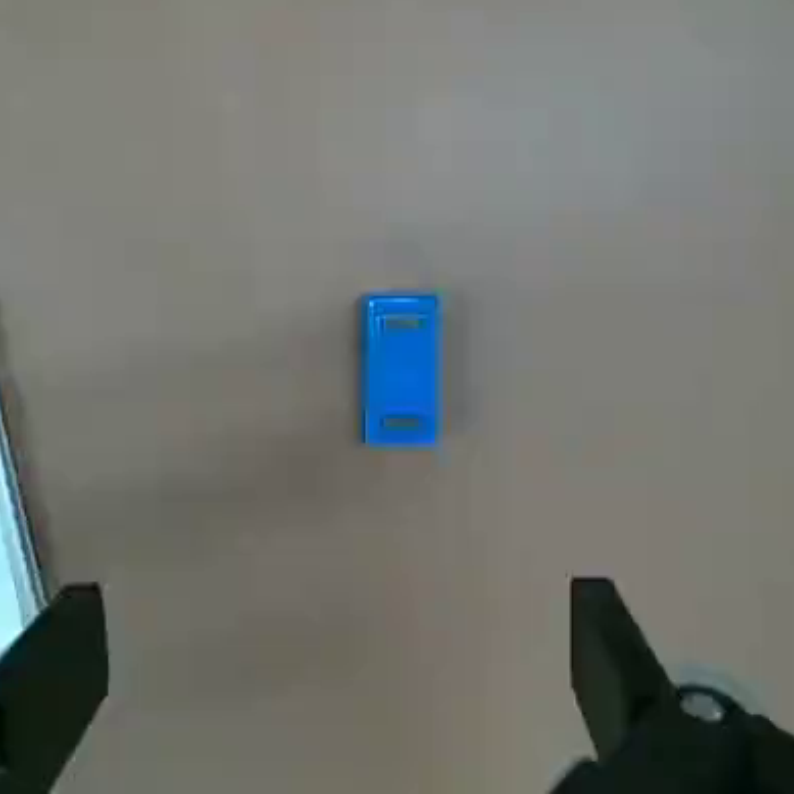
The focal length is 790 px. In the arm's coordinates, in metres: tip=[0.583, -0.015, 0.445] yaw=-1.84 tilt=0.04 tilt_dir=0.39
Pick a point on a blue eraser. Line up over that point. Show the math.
Blue eraser: at (401, 323)
Going straight down, the gripper lands at: (393, 337)
Offset right in the image ~ 0.006 m
Offset up in the image ~ 0.010 m
Image right, in the arm's axes = (cos(yaw), sin(yaw)) = (cos(-1.84), sin(-1.84)) = (-0.266, -0.964)
Image up, in the arm's axes = (-sin(yaw), cos(yaw)) = (0.964, -0.266)
Move = offset right * image right + offset up * image up = 0.006 * (-0.266, -0.964) + 0.010 * (0.964, -0.266) = (0.008, -0.008) m
New position = tip + move = (0.583, -0.015) + (0.008, -0.008) = (0.591, -0.023) m
Length of the move = sqrt(0.008**2 + (-0.008)**2) = 0.011 m
Lined up before the move (within 0.02 m)? 0.011 < 0.02, so yes
